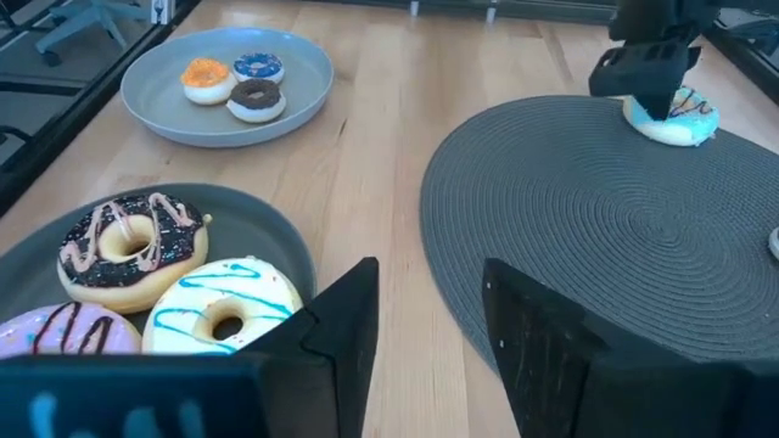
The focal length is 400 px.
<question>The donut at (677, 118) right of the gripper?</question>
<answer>yep</answer>
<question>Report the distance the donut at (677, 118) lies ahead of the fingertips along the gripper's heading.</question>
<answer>Looks like 11 inches.</answer>
